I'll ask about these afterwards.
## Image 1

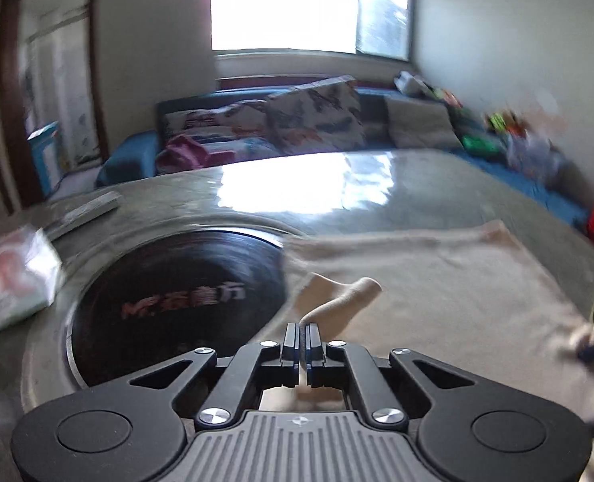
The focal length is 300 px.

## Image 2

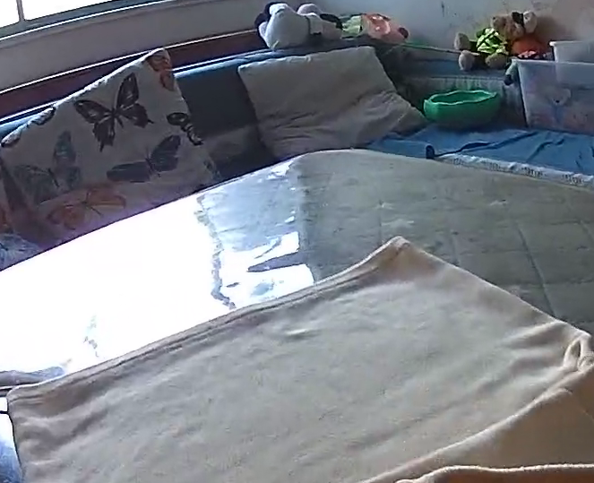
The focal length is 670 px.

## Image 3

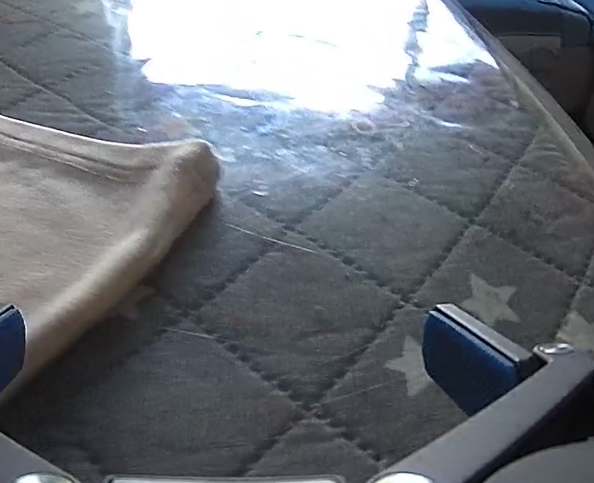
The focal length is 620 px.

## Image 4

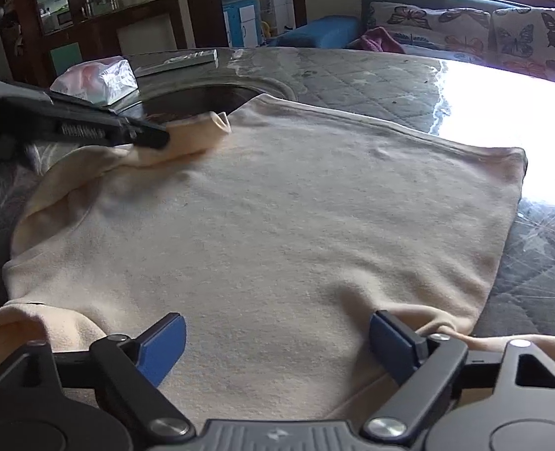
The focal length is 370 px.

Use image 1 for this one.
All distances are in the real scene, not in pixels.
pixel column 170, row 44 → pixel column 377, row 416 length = 2.00 metres.
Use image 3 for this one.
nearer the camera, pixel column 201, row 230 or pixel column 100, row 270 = Pixel column 100, row 270.
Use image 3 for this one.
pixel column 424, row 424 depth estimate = 0.18 metres.
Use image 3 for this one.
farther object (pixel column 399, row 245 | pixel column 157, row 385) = Pixel column 399, row 245.
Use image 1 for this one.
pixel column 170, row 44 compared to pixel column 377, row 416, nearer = Pixel column 377, row 416.
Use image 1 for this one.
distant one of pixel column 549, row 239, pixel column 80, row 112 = Pixel column 80, row 112.
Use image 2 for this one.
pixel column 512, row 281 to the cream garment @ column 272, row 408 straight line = 0.19 metres.
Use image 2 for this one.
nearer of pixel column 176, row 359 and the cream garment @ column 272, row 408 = The cream garment @ column 272, row 408.
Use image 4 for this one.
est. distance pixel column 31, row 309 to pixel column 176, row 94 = 0.41 metres.
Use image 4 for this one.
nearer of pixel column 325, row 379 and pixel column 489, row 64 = Pixel column 325, row 379.
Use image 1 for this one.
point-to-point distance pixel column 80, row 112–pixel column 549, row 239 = 4.30 metres.
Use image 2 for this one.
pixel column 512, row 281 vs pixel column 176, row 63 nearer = Pixel column 512, row 281.
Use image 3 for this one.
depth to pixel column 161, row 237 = 0.22 metres.
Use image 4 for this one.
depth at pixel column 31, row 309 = 0.15 metres.
